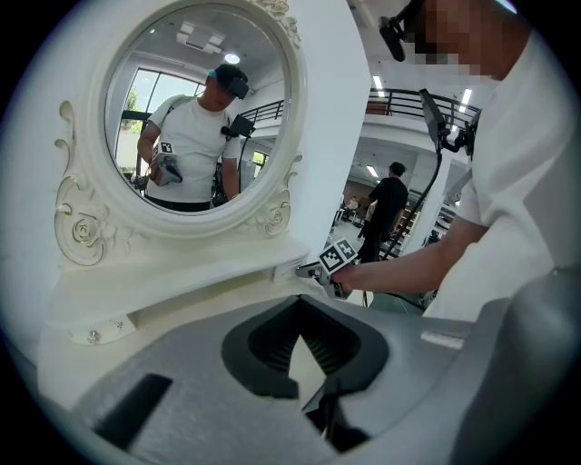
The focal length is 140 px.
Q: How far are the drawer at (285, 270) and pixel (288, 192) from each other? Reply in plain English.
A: The vector from the drawer at (285, 270) to pixel (288, 192) has a length of 272 mm.
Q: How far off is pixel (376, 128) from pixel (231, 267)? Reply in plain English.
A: Between pixel (231, 267) and pixel (376, 128), the distance is 3190 mm.
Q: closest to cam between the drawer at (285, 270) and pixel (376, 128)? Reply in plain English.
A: Out of the drawer at (285, 270) and pixel (376, 128), closest to the camera is the drawer at (285, 270).
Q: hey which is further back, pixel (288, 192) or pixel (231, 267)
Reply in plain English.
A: In this photo, of pixel (288, 192) and pixel (231, 267), the more distant one is pixel (288, 192).
